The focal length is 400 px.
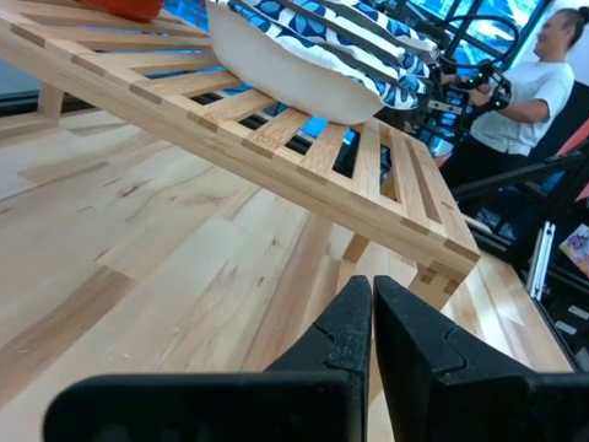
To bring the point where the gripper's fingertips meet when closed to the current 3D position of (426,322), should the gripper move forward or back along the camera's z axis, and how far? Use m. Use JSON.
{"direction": "back", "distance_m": 0.034}

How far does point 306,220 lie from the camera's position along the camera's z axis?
23.04 inches

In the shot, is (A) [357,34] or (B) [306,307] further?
(B) [306,307]

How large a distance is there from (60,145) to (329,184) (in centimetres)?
40.7

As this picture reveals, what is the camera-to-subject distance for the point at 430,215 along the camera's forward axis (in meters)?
0.22

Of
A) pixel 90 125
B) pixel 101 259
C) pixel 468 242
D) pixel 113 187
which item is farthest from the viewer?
pixel 90 125

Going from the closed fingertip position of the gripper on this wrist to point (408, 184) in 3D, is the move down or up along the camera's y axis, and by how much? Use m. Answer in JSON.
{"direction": "up", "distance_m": 0.043}

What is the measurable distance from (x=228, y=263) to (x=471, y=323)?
322 mm

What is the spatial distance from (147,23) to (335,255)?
0.33 meters

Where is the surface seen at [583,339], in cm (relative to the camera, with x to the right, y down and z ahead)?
(63.1, 25.9, 79.8)

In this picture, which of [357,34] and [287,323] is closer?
[357,34]

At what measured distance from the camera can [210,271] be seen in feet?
1.26

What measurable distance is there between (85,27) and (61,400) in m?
0.27

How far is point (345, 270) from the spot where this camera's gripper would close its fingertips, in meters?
0.40

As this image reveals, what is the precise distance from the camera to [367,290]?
9.4 centimetres

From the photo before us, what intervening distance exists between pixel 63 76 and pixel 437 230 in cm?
19.2

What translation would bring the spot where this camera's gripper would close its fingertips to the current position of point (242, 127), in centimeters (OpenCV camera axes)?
(-4.7, -6.7, 9.3)

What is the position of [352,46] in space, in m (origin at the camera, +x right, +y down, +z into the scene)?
(0.036, -0.105, 0.237)

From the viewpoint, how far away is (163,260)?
0.37 m

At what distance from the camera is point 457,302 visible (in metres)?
0.53

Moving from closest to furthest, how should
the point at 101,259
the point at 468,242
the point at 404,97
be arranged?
the point at 468,242 < the point at 404,97 < the point at 101,259

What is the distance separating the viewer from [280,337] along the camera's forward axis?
34.2 centimetres

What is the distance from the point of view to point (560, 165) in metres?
0.69

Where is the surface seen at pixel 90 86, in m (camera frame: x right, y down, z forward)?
(-0.094, -0.062, 0.195)

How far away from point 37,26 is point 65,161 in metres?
0.28

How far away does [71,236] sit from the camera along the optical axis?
1.141ft

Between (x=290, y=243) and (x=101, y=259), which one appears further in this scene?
(x=290, y=243)
